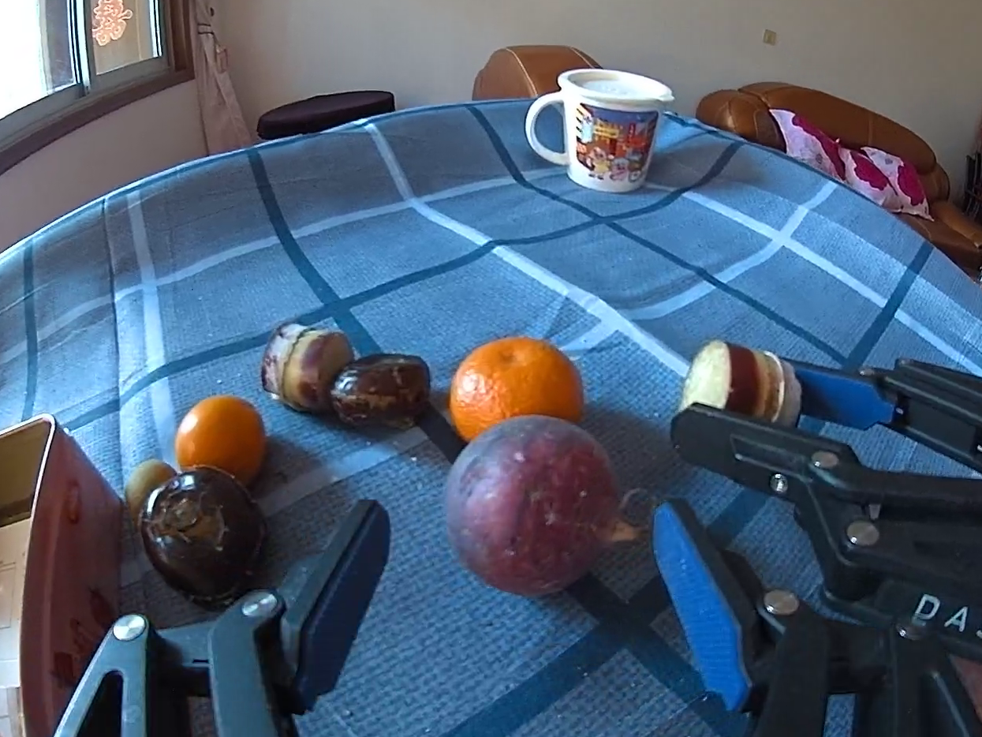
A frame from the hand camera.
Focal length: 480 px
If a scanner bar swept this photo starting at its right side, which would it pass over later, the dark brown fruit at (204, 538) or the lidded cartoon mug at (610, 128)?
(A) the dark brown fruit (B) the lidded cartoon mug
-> A
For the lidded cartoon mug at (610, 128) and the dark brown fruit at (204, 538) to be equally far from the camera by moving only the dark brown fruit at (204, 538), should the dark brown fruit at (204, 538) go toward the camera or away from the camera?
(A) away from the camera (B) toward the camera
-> A
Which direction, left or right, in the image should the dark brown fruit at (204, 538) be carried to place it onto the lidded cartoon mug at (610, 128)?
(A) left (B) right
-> B
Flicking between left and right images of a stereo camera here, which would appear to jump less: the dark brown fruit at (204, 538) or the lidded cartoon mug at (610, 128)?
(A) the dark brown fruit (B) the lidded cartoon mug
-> B
